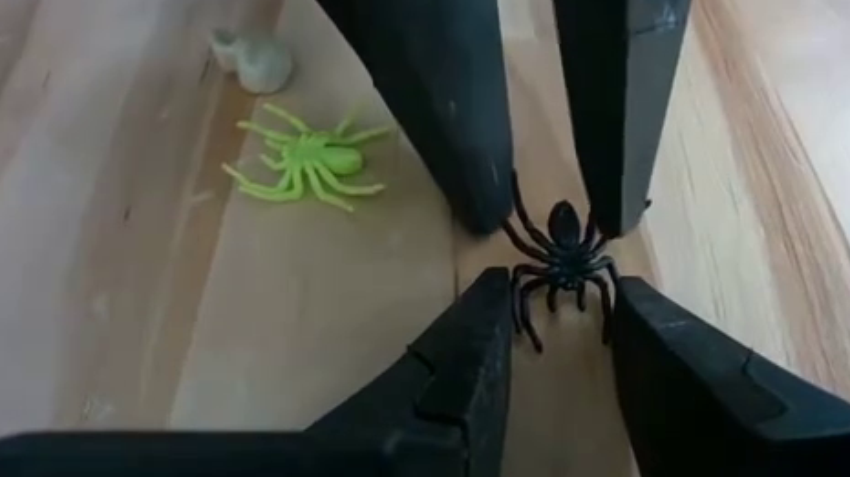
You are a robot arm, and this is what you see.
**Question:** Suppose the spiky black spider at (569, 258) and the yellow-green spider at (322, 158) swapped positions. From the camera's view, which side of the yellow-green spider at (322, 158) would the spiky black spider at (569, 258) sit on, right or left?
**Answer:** Left.

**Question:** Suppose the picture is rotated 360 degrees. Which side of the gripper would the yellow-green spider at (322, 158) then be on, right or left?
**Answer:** Left.

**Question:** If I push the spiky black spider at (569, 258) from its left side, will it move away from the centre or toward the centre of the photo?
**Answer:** Away from the centre.

